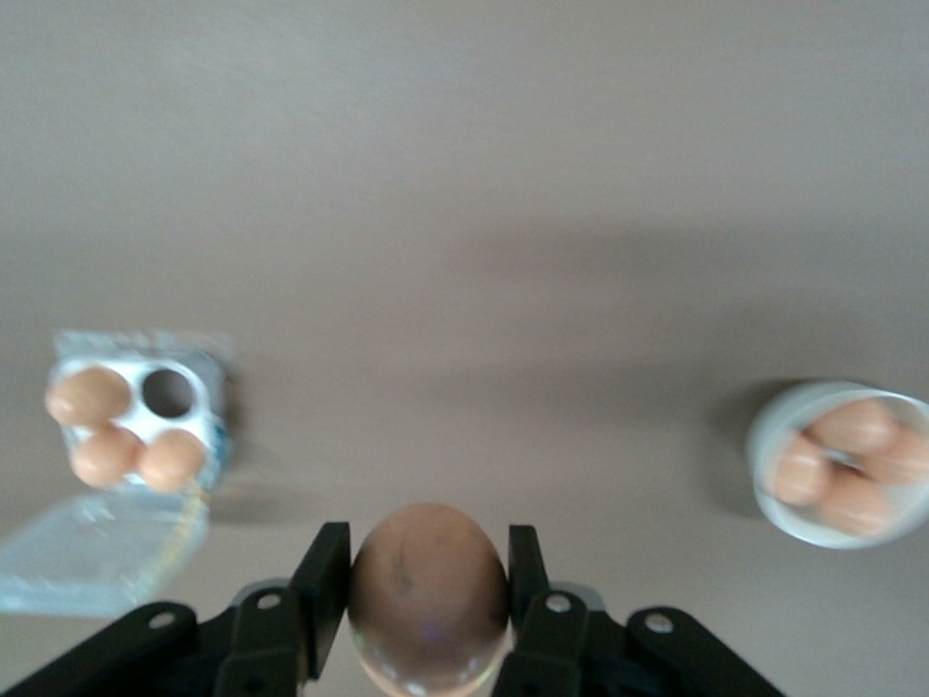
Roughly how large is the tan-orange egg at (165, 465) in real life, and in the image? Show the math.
True size ≈ 4.5 cm
Edge pixels: (147, 484), (195, 436)
Apparent size = √((195 - 147)² + (484 - 436)²) = 68 px
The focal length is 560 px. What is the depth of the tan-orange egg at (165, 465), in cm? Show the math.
Depth = focal length × true size / apparent size = 560 × 4.5 / 68 = 37.1 cm
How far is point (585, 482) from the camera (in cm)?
43.0
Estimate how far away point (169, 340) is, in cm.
40.2
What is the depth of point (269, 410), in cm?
41.9
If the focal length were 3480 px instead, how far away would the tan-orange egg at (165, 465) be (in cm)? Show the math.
Depth = focal length × true size / apparent size = 3480 × 4.5 / 68 = 230.3 cm
